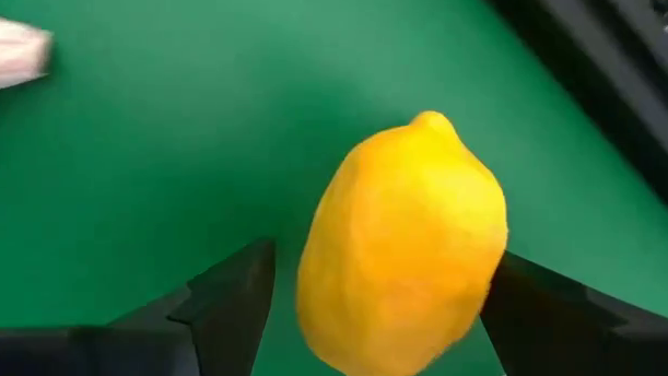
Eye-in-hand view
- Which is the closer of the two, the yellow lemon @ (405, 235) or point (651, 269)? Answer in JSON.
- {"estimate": "yellow lemon @ (405, 235)"}
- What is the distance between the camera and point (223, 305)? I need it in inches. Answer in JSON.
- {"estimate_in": 3}
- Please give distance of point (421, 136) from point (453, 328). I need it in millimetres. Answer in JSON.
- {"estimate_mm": 45}
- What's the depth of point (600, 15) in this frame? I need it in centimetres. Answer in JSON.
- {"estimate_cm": 10}
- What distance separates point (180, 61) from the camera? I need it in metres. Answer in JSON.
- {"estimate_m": 0.11}
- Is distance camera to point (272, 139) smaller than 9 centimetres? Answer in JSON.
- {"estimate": false}
